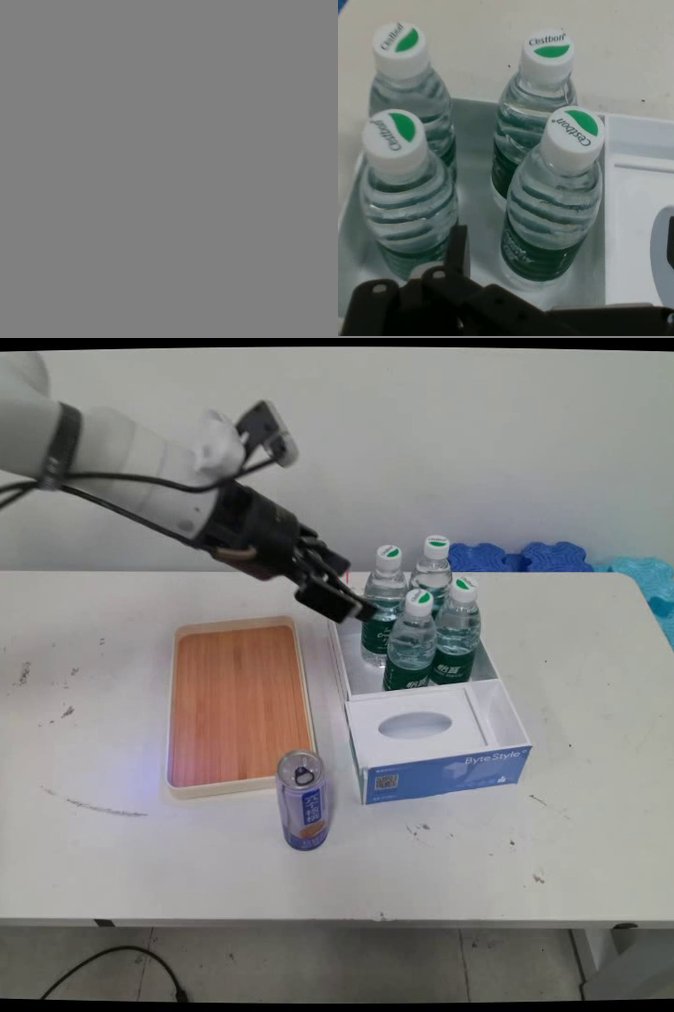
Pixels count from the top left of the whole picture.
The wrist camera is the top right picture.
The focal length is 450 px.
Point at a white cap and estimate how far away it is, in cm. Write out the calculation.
Pixel: (572, 136)
Edges: (562, 172), (582, 108)
Apparent span = sqrt((582 - 562)**2 + (172 - 108)**2) = 67 px
Real span ~ 3.6 cm
Depth = focal length * real span / apparent span = 450 * 3.6 / 67 = 24.2 cm
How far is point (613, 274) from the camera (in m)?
0.311
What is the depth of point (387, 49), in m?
0.259
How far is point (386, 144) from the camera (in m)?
0.224
